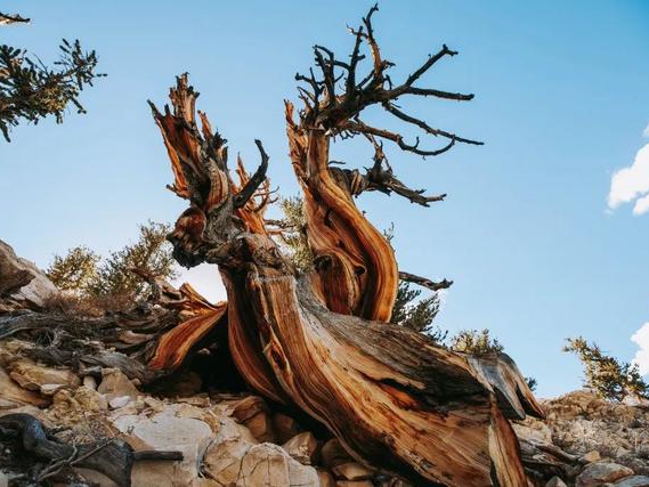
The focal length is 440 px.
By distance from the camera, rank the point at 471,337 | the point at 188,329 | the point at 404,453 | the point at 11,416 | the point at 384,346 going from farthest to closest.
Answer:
the point at 471,337 > the point at 188,329 > the point at 384,346 > the point at 404,453 > the point at 11,416

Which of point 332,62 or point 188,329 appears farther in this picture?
point 332,62

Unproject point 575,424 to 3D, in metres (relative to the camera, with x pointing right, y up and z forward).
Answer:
(2.31, -1.67, 4.09)

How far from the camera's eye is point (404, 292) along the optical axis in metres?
6.98

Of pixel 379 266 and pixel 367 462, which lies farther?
pixel 379 266

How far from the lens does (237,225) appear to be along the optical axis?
3.61 meters

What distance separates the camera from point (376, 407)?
8.40 feet

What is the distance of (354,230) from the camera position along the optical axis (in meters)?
4.28

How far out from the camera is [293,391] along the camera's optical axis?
2.70m

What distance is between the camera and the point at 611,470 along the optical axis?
237cm

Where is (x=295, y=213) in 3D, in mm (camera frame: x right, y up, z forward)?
(-662, 688, 10147)

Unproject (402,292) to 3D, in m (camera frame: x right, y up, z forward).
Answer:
(1.23, -0.78, 7.00)

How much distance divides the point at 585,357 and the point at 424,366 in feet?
32.5

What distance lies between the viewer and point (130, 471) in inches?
71.1

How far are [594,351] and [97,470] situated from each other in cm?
1154

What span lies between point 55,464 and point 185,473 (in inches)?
20.5

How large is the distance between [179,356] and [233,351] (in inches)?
15.9

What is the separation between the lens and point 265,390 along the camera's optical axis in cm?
301

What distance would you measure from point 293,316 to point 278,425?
754mm

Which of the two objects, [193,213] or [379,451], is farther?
[193,213]

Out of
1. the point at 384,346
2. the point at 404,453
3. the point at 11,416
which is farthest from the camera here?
the point at 384,346

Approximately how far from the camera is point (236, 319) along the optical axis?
3.15m

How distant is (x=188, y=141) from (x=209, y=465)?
7.98ft
